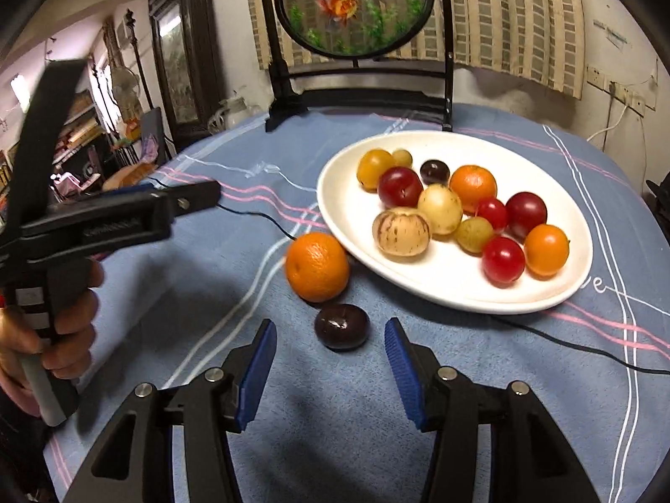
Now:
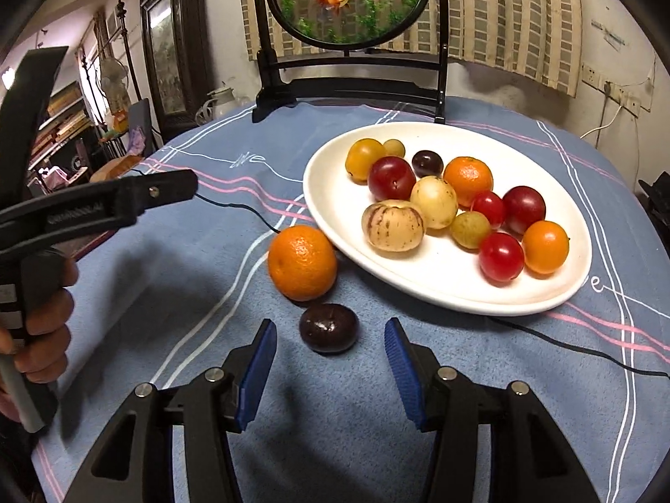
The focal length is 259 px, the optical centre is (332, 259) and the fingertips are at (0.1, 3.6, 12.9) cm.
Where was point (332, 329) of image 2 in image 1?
[345, 327]
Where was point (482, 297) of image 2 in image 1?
[485, 297]
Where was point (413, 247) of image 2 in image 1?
[420, 252]
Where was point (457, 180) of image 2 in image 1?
[462, 187]
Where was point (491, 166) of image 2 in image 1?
[495, 174]
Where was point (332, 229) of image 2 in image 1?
[344, 236]
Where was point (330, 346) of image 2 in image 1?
[342, 343]
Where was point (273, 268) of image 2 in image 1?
[290, 272]
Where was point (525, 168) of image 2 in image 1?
[530, 173]
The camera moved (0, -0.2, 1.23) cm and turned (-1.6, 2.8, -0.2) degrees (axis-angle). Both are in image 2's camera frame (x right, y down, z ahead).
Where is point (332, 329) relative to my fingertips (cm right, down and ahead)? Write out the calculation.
In image 1: (345, 327)
Lens distortion: small
With the camera's turn undone = (345, 327) rotated by (1.6, -2.8, 0.2) degrees = (332, 319)
Shift in y = 319 − 329 = -10 px
Pixels from centre = 319 − 259 = 60 px
Depth = (focal length × move down − pixels from centre × move ahead) ÷ shift = (259 × (-0.2) − 60 × 1.23) ÷ (-10) = (-51.8 − 73.8) ÷ (-10) = -125.6 ÷ (-10) = 12.6 cm
Right of the camera = (x − centre x) × depth ÷ focal length = (332 − 332) × 12.6 ÷ 259 = 0.0 cm
Down from the camera = (y − centre y) × depth ÷ focal length = (329 − 259) × 12.6 ÷ 259 = 3.4 cm
From the fingertips = (right, down, depth) − fingertips = (0.0, 3.4, 12.6) − (0.1, 3.6, 12.9) = (-0.1, -0.2, -0.3) cm
If I closed now, would that point be between the fingertips? yes
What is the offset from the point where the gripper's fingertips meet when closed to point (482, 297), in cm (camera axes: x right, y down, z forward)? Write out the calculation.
In image 1: (485, 297)
Lens distortion: too large to triangulate
Depth ≈ 13.7 cm
Right of the camera ≈ 9.1 cm
Down from the camera ≈ 2.4 cm
From the fingertips = (right, down, depth) − fingertips = (9.1, 2.4, 13.7) − (0.1, 3.6, 12.9) = (9.0, -1.2, 0.8) cm
If I closed now, would that point be between the fingertips? no
